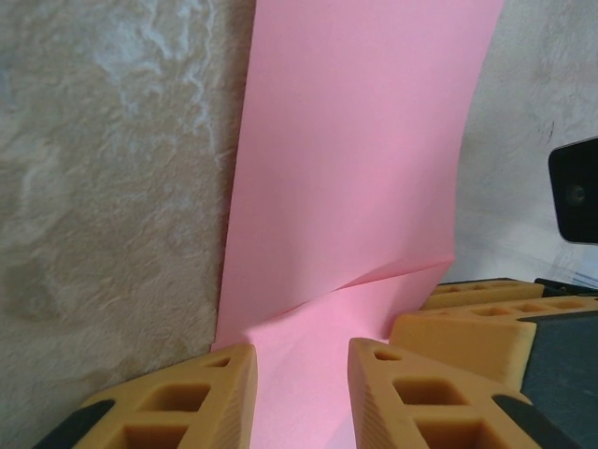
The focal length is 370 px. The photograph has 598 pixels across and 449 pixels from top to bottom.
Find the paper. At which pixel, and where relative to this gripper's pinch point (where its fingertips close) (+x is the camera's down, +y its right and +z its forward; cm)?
(365, 168), offset (-4.9, 1.8, 0.6)

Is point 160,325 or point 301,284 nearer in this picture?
point 160,325

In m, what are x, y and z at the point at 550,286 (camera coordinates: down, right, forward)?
(0.028, 0.112, 0.158)

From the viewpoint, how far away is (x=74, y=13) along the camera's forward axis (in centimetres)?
4.7

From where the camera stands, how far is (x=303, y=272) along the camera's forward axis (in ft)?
0.31

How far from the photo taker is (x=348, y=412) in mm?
139

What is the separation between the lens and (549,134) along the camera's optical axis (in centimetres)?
21.0

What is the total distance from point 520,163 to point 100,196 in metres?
0.20

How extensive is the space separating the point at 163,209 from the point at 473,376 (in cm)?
6.6

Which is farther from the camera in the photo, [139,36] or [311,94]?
[311,94]

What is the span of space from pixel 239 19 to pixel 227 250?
0.04 m

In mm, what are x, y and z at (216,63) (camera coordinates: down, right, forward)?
(-27, -14, 62)

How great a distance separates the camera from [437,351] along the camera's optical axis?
0.357ft

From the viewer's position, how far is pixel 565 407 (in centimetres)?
9.7

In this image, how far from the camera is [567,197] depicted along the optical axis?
152mm

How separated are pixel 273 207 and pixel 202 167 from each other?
0.066 feet

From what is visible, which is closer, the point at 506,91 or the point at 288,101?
the point at 288,101

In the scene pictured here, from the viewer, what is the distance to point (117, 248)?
0.201ft
